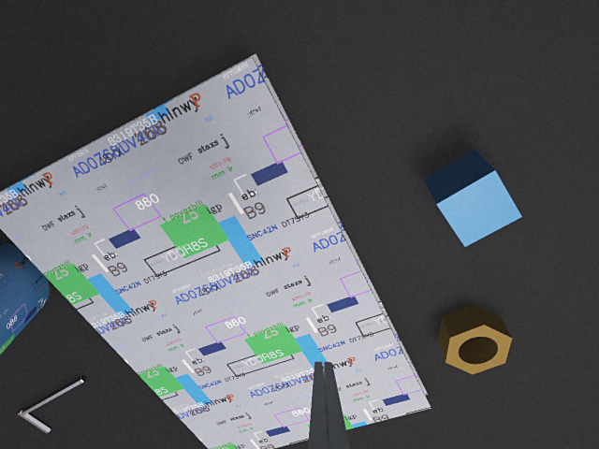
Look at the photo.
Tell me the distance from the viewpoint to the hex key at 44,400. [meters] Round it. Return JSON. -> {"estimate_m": 0.29}
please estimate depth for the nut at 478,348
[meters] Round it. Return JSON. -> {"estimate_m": 0.24}
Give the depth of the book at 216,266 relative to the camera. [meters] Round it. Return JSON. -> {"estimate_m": 0.21}
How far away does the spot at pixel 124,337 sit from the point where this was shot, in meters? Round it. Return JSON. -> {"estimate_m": 0.24}
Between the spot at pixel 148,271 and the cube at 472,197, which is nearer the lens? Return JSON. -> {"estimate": "cube at 472,197"}
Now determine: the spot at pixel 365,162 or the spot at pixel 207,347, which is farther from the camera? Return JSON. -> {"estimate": "spot at pixel 207,347"}
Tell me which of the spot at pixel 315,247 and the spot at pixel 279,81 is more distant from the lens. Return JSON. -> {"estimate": "spot at pixel 315,247"}
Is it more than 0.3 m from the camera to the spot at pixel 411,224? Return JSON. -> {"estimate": false}
